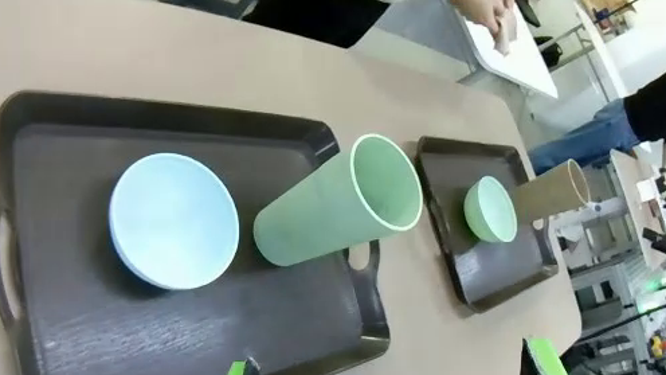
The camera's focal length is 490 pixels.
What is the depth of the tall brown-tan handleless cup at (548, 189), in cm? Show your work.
Physical size ≈ 6.9 cm
Edge pixels: (543, 175), (556, 212)
Size in pixels = √((556 - 543)² + (212 - 175)²) = 39 px
Depth = focal length × physical size / size in pixels = 490 × 6.9 / 39 = 86.7 cm
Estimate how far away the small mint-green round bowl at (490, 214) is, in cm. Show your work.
Physical size ≈ 11.0 cm
Edge pixels: (478, 180), (499, 241)
Size in pixels = √((499 - 478)² + (241 - 180)²) = 65 px
Depth = focal length × physical size / size in pixels = 490 × 11.0 / 65 = 82.9 cm
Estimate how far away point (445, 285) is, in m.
0.797
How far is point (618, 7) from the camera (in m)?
3.493
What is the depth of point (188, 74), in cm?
53.7
